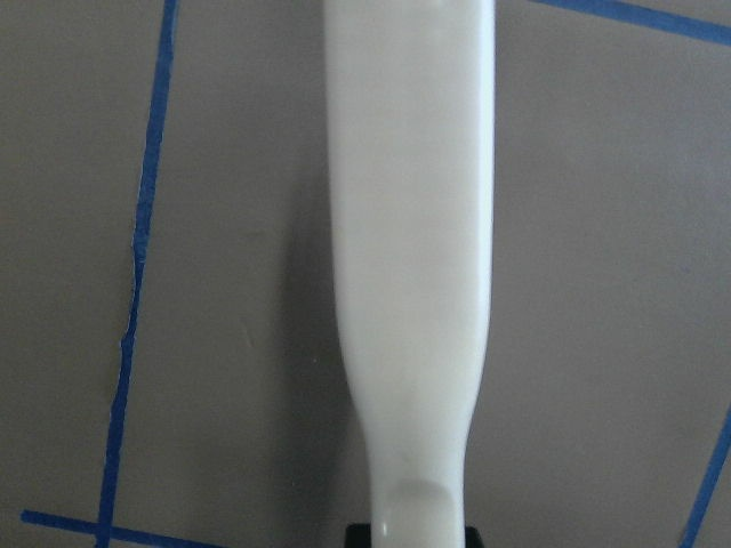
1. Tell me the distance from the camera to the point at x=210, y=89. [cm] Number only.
31.7
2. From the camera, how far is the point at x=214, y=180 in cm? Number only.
32.8
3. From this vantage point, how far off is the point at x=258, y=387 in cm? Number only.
35.3
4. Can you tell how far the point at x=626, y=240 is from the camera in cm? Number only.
33.2
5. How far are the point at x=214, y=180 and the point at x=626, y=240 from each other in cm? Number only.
26.1
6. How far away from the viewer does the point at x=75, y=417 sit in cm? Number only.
35.8
